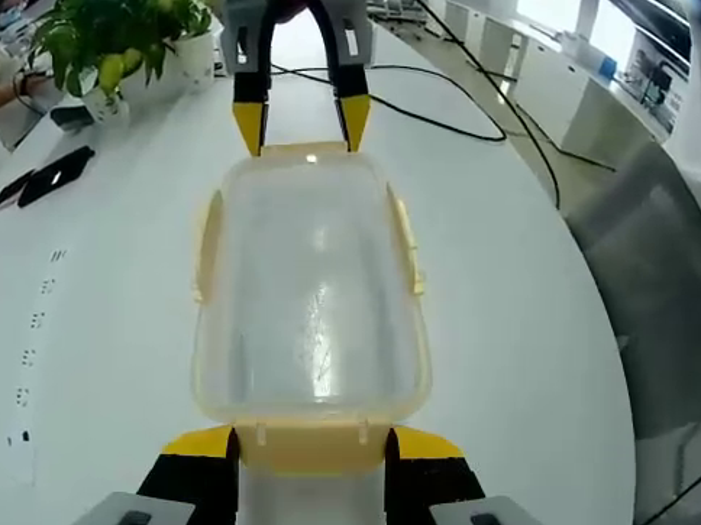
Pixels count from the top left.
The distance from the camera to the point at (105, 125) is 15.8 inches.
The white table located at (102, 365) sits 6.9 inches from the camera.
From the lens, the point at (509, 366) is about 8.0 inches away.
